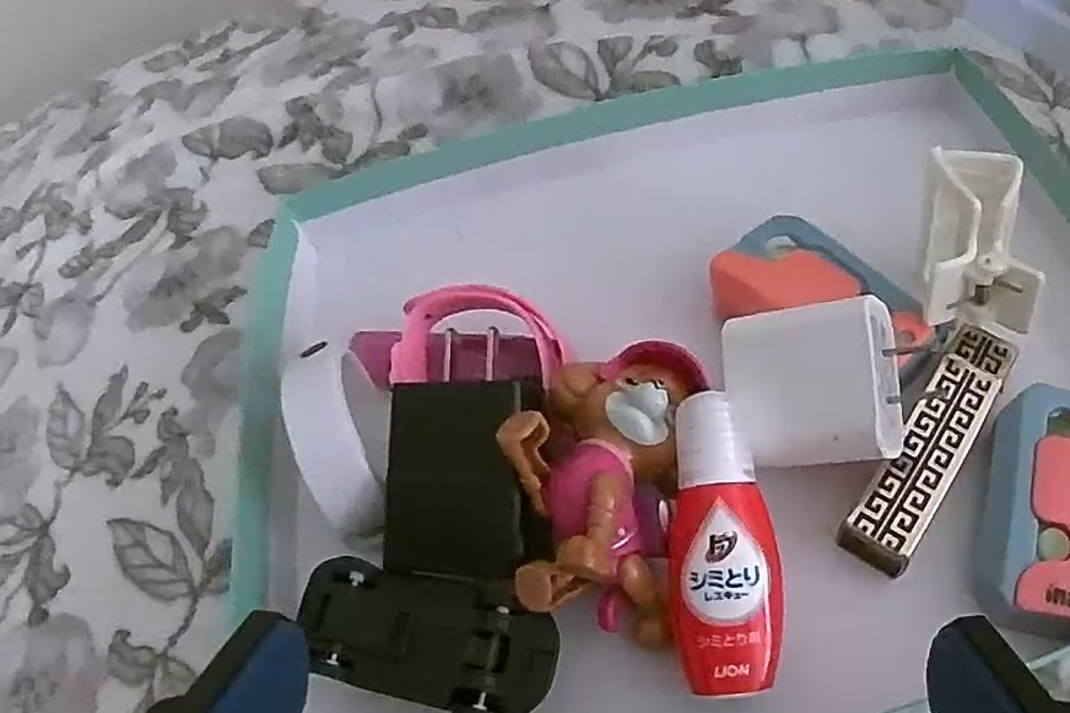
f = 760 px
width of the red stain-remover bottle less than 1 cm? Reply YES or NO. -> NO
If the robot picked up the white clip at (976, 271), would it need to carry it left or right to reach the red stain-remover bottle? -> left
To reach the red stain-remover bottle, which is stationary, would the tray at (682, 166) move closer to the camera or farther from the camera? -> closer
